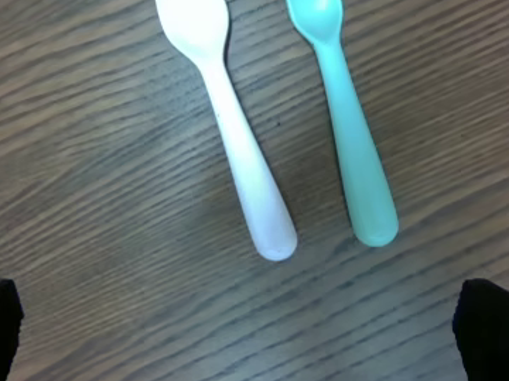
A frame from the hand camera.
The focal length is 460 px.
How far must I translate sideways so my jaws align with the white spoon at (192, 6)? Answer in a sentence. For the fingers to line up with the white spoon at (192, 6), the hand should shift 1.9 centimeters left.
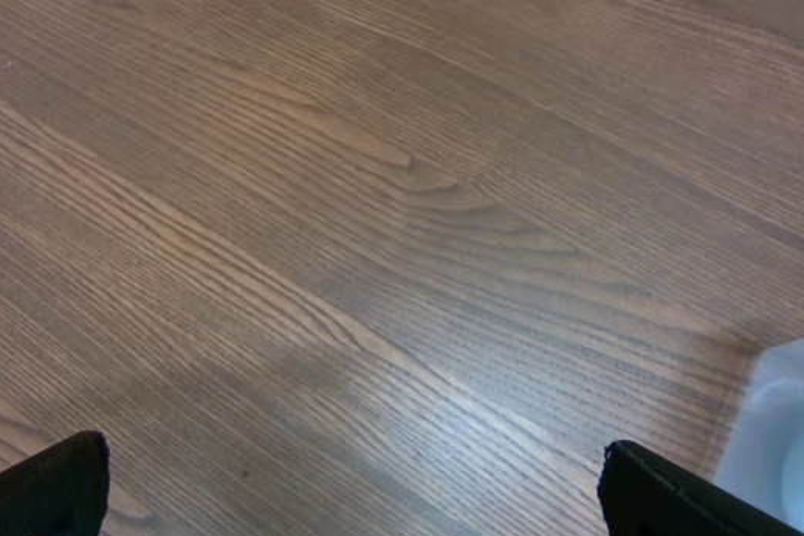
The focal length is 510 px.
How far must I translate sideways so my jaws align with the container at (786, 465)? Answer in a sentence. For the fingers to line up with the container, the hand should shift 25.8 centimeters right.
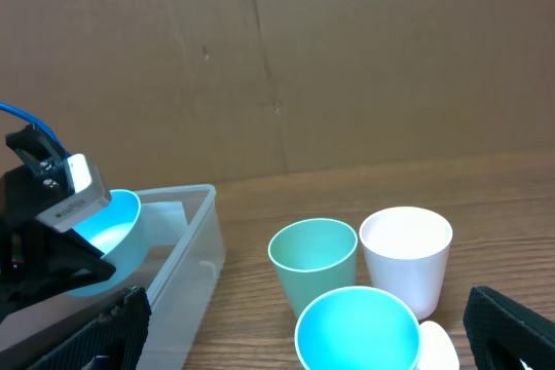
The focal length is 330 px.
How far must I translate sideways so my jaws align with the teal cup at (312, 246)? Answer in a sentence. For the fingers to line up with the teal cup at (312, 246), the hand should shift 0.9 centimeters right.
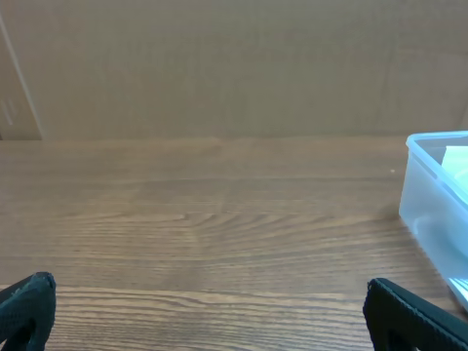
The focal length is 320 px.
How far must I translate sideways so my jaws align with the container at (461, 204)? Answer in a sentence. For the fingers to line up with the container, the hand should shift 19.9 centimeters right.
